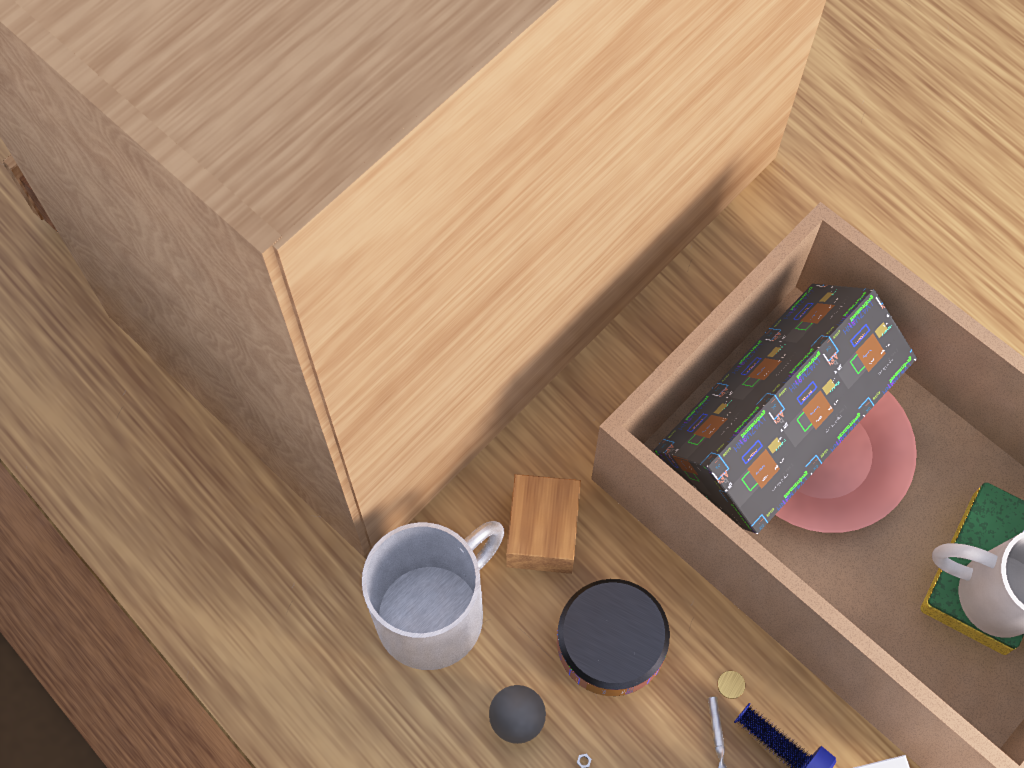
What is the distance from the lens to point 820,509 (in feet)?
3.765

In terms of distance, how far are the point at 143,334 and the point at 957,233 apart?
69.8cm

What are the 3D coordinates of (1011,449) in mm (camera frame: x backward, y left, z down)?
(-1167, -405, 53)

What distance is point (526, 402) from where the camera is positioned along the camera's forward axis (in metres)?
1.189

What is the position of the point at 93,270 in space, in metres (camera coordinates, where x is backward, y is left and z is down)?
(-1.097, 0.319, -0.086)

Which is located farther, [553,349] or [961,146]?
[961,146]

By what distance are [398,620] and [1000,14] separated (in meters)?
0.794

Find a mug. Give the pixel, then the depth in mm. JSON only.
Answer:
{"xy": [989, 584], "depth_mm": 1037}

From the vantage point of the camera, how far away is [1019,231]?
1260 mm

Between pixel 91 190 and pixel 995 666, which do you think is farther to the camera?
pixel 995 666

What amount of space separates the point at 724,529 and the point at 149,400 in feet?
1.614

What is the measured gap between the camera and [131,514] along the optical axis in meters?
1.160

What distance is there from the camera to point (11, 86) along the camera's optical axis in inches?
32.09

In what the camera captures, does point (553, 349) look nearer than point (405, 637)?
No

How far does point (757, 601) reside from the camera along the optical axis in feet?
3.557

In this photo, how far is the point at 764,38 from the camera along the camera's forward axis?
1.028 m

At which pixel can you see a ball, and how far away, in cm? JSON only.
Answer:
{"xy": [517, 714], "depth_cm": 105.6}

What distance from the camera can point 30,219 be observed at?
126.4cm

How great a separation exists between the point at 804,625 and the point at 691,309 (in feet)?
1.011
